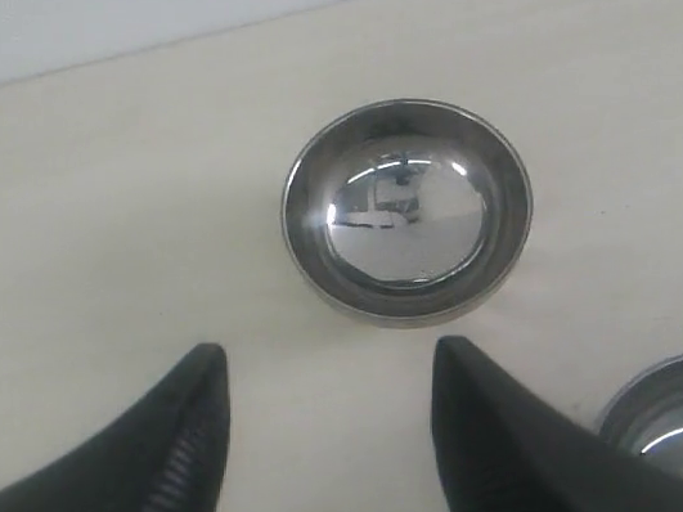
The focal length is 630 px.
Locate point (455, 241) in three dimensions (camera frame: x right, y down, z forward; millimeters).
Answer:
(70, -9, 390)

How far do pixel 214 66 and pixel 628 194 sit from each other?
31.8 cm

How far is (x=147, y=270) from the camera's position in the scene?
1.429ft

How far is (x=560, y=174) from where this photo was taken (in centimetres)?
41.8

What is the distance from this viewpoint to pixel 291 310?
1.339 feet

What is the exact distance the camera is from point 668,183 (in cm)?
40.4

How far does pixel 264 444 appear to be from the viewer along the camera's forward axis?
14.84 inches

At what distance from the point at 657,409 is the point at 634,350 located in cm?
6.3

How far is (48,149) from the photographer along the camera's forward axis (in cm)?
49.1

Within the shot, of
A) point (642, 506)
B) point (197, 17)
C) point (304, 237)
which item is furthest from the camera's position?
point (197, 17)

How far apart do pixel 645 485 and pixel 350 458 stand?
310mm

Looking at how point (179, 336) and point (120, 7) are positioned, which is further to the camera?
point (120, 7)

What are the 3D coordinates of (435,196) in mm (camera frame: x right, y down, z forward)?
(59, -38, 400)

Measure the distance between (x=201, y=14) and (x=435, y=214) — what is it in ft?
0.853

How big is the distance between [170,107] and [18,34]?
0.132 m

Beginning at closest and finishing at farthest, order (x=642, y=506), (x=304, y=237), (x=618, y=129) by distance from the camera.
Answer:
1. (x=642, y=506)
2. (x=304, y=237)
3. (x=618, y=129)

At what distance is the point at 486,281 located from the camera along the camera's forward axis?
0.341 m

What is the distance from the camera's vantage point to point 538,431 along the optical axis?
0.084 metres

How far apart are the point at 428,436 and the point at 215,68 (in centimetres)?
32.2

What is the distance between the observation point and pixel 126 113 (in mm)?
495

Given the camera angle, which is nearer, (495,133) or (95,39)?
(495,133)

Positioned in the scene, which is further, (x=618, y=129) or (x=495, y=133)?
(x=618, y=129)

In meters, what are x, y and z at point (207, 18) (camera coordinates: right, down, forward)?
(-0.108, -0.192, 0.507)
